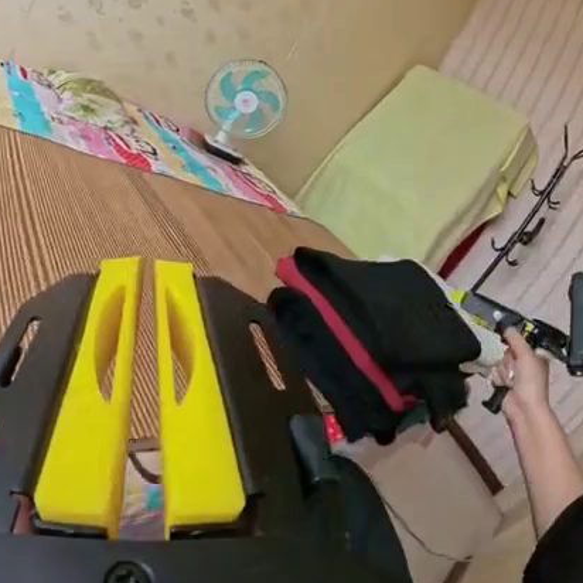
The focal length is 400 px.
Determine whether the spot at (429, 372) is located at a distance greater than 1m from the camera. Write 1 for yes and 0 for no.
0
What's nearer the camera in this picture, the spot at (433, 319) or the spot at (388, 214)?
The spot at (433, 319)
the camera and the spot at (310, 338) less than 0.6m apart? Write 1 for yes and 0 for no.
0
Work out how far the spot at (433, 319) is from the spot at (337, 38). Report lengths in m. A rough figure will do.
2.0m
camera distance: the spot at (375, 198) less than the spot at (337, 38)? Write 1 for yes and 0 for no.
0
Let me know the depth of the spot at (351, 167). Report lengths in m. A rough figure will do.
2.7m
